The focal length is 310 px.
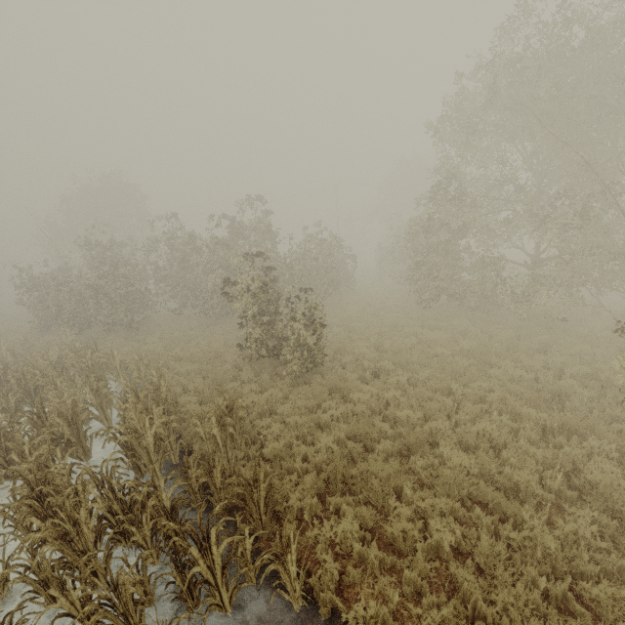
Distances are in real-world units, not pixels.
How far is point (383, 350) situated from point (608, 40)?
43.0ft

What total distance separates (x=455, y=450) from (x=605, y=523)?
2.31 m

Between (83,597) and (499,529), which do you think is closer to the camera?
(83,597)

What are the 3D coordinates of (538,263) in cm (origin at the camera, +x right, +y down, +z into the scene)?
(1094, -239, 1512)

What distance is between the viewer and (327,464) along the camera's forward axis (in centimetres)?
701

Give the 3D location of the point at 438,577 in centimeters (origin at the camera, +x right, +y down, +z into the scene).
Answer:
(187, 392, 462)

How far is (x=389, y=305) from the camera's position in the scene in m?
20.4

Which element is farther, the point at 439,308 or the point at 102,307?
the point at 102,307

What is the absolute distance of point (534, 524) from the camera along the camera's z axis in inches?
184

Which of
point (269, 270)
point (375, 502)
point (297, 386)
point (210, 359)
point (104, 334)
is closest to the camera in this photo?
point (375, 502)

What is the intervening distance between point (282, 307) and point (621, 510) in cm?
942

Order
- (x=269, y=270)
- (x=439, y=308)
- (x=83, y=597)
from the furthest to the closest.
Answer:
(x=439, y=308)
(x=269, y=270)
(x=83, y=597)

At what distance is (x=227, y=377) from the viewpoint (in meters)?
11.1

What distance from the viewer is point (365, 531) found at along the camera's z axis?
5.45 m

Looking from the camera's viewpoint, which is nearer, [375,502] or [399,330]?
[375,502]

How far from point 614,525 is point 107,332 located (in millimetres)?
22816

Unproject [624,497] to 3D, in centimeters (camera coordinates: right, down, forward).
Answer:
(512, 304, 513)

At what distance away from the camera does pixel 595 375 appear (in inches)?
373

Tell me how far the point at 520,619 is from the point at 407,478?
2723 millimetres

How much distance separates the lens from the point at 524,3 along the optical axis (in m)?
11.5

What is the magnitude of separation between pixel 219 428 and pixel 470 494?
518cm

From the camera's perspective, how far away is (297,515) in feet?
19.1

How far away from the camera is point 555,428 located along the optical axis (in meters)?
7.16
